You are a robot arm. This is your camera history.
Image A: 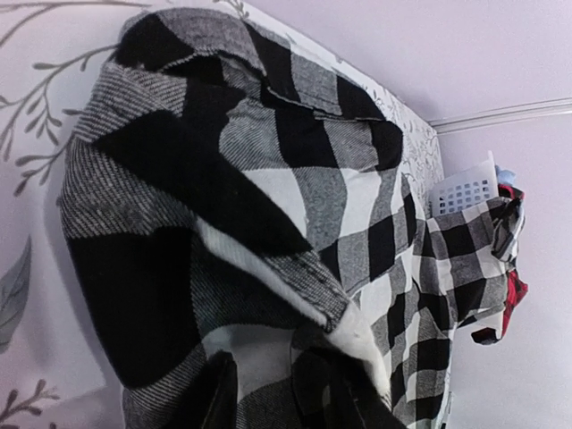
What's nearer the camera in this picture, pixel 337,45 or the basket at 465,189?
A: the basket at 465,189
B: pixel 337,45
B

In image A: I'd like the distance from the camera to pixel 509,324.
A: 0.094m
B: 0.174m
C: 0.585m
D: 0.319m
C

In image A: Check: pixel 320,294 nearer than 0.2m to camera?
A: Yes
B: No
A

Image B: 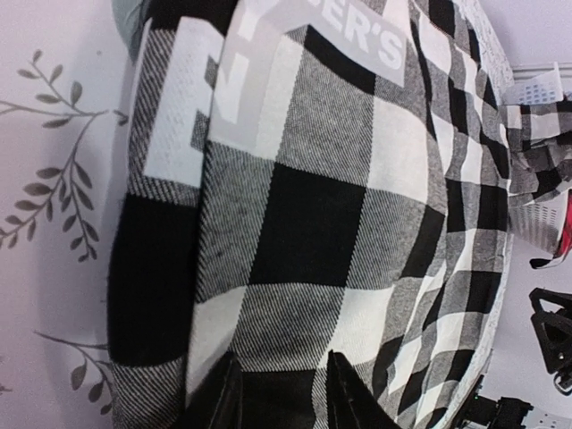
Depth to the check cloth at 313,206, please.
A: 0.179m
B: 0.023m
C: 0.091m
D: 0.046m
C

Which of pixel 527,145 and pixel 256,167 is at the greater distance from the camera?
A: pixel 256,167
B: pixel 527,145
B

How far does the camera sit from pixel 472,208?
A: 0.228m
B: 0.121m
A

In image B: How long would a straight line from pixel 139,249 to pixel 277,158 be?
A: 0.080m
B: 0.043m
B

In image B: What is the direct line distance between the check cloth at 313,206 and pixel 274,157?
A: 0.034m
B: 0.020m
B

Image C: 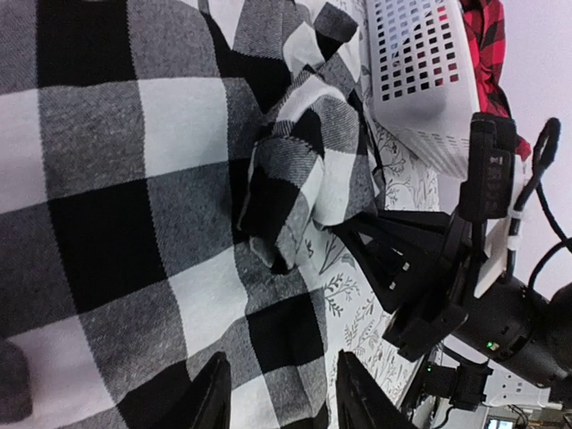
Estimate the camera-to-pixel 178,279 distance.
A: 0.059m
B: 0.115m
B

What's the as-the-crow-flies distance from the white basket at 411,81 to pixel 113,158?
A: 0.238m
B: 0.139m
A

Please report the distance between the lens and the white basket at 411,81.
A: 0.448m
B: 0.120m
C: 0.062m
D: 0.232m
D

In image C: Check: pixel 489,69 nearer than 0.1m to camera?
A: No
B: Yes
A

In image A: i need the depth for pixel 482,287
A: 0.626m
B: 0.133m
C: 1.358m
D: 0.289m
D

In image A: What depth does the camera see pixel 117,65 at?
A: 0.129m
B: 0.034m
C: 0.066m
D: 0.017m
C

